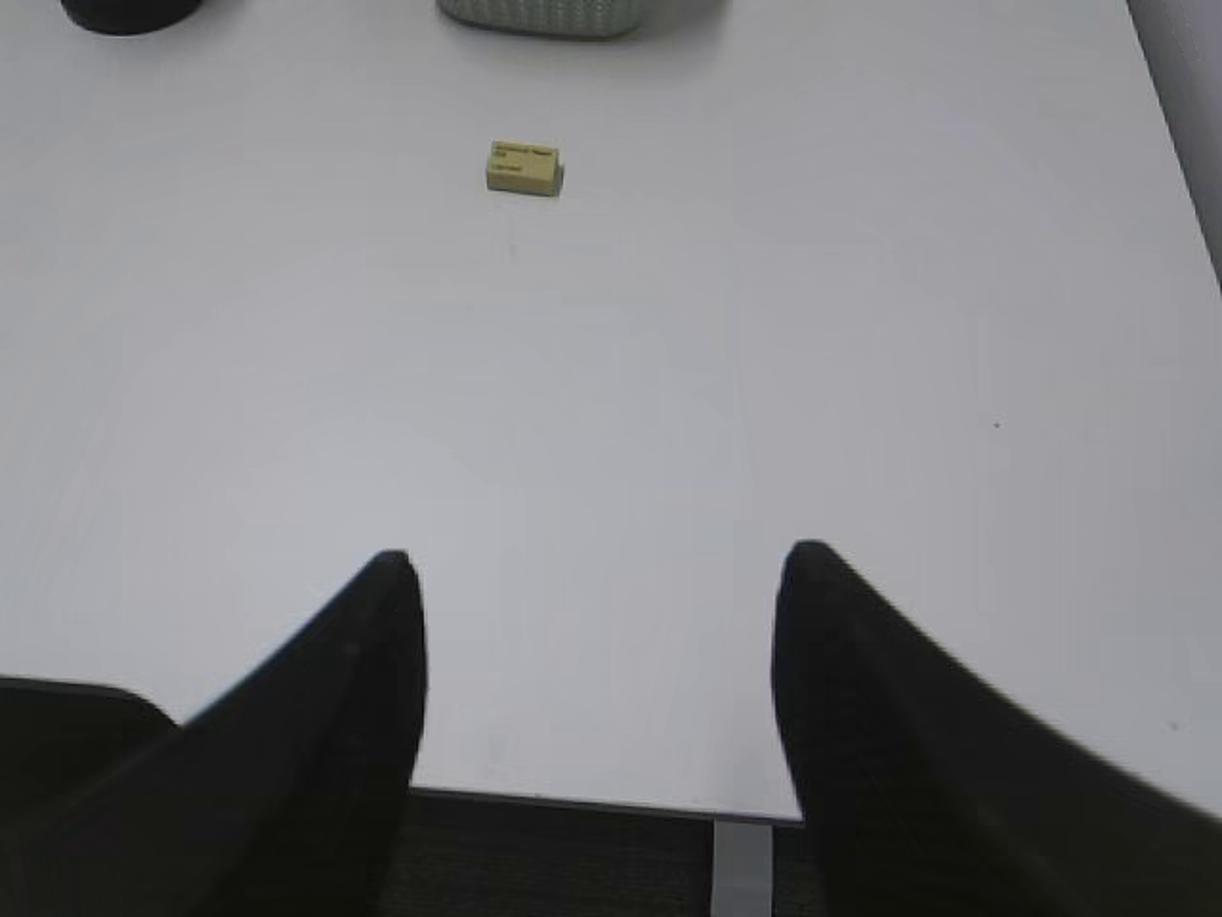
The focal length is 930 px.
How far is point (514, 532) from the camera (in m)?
0.35
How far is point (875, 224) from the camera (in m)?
0.43
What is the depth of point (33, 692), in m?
0.32
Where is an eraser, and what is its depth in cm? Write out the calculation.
Location: (520, 167)
Opposite edges: (487, 164), (559, 173)
Size in pixels = √((559 - 487)² + (173 - 164)²) = 73 px
Actual size ≈ 3.4 cm
Distance from the camera = focal length × actual size / size in pixels = 930 × 3.4 / 73 = 43.3 cm
